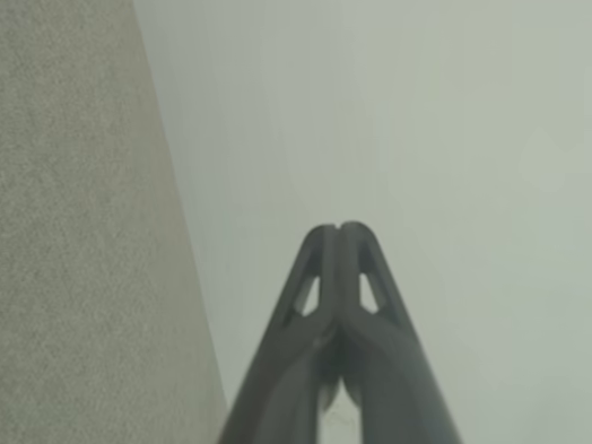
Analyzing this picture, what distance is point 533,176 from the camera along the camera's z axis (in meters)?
0.587

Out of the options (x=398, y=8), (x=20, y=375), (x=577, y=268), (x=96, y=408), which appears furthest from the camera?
(x=577, y=268)

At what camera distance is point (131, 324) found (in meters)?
0.327

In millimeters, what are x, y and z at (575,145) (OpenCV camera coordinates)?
(300, -82, 561)

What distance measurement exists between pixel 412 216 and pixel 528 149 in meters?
0.153

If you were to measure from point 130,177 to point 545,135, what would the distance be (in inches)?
17.06

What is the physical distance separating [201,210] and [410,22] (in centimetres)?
33.3

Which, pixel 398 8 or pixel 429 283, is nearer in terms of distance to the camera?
pixel 398 8

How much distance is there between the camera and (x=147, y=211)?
0.352 m

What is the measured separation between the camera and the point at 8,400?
0.226 meters

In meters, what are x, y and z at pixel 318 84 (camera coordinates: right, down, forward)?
(0.024, -0.144, 0.578)

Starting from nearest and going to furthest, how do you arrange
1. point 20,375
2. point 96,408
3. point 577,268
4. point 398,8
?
point 20,375
point 96,408
point 398,8
point 577,268

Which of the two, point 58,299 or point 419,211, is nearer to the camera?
point 58,299

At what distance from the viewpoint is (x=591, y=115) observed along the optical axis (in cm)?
54.3

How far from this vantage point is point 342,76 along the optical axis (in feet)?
1.869

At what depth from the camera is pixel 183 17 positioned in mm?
558

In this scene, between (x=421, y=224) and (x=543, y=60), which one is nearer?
(x=543, y=60)

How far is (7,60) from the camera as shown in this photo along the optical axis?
0.222 m

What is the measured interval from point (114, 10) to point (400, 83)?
328mm

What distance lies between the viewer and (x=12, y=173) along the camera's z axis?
0.226 metres

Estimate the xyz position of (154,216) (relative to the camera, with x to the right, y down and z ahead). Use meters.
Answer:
(-0.088, -0.004, 0.363)

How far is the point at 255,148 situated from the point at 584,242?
39.8cm

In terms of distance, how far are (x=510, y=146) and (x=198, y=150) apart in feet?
1.140
